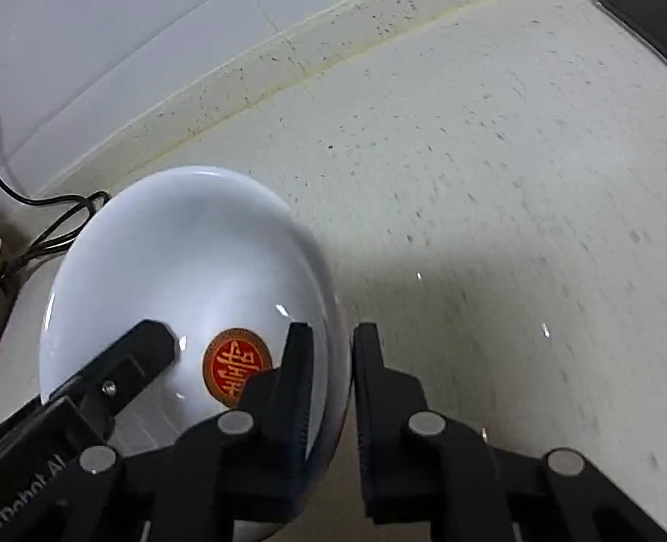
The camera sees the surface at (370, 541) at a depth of 0.12 metres.
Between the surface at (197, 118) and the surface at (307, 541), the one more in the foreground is the surface at (307, 541).
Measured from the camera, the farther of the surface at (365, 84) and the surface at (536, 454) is the surface at (365, 84).
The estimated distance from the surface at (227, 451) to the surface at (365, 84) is 0.25 metres.
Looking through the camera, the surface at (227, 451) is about 0.07 metres away.
